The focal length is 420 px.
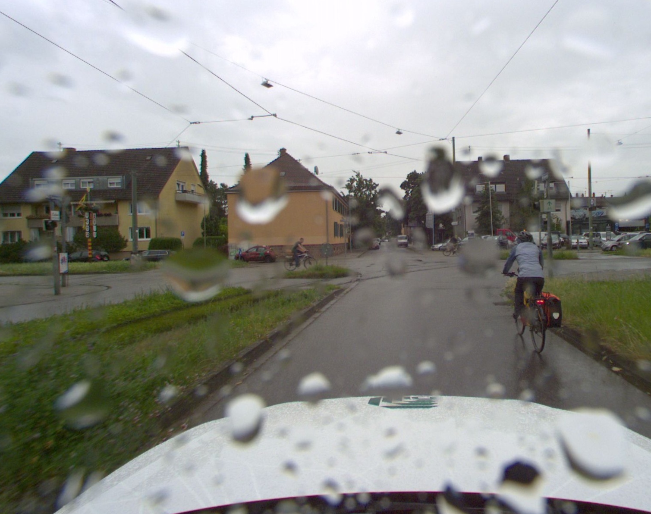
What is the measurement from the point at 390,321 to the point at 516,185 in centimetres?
5914

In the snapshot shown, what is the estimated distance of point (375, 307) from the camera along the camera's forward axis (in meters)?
9.35

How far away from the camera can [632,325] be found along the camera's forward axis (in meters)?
5.00

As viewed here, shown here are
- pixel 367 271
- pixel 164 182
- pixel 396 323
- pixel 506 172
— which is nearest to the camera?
pixel 396 323

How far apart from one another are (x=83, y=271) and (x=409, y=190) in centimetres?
4517

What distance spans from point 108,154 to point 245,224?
23540mm

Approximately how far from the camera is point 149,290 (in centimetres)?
1206

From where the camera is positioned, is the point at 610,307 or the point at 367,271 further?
the point at 367,271

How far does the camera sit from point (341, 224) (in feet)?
163

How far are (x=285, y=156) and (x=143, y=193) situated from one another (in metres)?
15.8

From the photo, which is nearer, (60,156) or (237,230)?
(237,230)

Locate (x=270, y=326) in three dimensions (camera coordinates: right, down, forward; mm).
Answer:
(-847, 1125, 7283)

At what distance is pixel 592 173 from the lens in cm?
3693

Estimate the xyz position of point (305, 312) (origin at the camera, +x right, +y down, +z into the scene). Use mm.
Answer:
(-327, 1062, 8363)

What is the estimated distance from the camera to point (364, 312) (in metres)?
8.73

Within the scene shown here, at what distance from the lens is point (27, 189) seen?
171 ft

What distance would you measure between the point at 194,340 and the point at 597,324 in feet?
18.6

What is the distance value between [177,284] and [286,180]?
103 feet

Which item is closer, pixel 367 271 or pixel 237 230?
pixel 367 271

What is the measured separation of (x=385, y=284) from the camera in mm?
14101

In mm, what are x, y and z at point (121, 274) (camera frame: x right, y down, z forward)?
(-12214, 990, 28447)

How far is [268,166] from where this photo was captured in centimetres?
4492

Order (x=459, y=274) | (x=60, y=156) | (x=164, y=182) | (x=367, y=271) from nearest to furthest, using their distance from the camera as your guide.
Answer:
(x=459, y=274) < (x=367, y=271) < (x=164, y=182) < (x=60, y=156)
